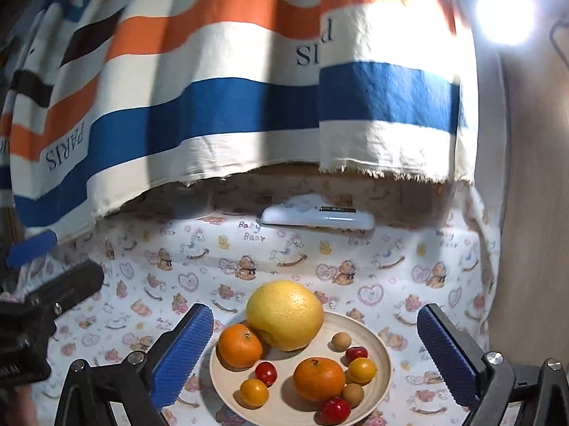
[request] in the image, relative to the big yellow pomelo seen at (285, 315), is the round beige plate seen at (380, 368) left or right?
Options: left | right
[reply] right
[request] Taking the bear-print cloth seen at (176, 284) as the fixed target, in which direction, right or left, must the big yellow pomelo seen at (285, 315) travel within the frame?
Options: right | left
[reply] left
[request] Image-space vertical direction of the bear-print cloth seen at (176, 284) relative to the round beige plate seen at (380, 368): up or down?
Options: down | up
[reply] up
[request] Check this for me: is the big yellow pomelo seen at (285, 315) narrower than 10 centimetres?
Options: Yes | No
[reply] Yes
